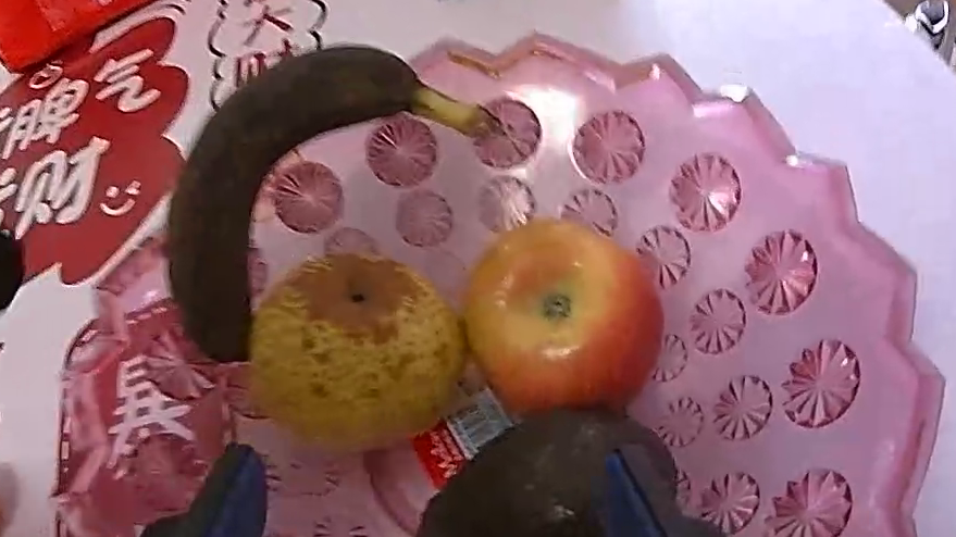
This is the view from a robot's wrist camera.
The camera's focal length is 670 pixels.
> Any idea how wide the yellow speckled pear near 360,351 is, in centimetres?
approximately 6.9 centimetres
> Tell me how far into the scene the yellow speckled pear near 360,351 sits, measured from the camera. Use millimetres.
approximately 198 millimetres
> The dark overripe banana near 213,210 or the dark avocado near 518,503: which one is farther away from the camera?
the dark overripe banana
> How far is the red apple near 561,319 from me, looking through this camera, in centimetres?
approximately 20.2 centimetres
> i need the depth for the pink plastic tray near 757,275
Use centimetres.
approximately 21.5 centimetres
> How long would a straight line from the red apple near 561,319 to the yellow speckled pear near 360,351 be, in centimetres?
approximately 6.2 centimetres
